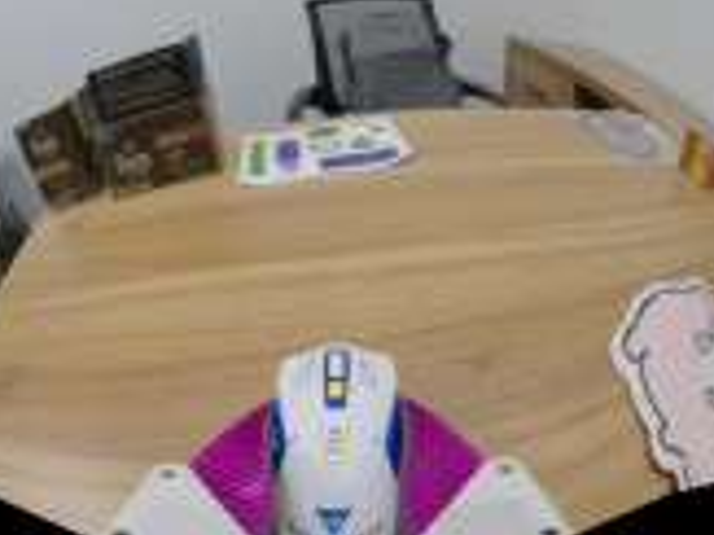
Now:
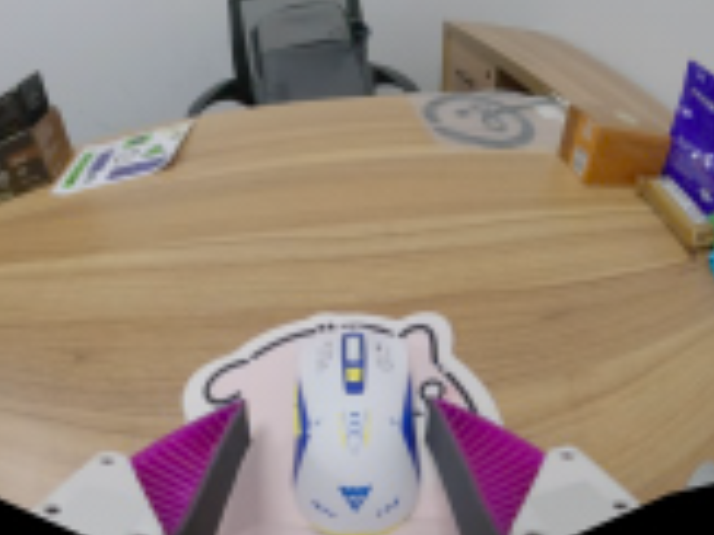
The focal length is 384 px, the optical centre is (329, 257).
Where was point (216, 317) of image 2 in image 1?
[588, 296]
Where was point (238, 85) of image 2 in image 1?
[322, 92]
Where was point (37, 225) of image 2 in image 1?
[239, 220]
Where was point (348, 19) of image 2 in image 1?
[431, 31]
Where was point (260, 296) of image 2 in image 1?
[603, 275]
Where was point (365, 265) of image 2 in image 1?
[644, 247]
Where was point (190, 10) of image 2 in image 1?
[247, 16]
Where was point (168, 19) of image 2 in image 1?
[223, 24]
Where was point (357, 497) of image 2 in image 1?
moved
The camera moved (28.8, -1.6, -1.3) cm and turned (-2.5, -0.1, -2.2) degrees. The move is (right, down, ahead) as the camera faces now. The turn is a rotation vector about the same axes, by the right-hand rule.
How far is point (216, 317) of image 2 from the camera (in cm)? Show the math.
In image 1: (588, 296)
Lens distortion: too large to triangulate
Depth ≈ 26.9 cm
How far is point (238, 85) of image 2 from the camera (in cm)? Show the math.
In image 1: (322, 92)
Lens distortion: too large to triangulate
Depth ≈ 112.2 cm
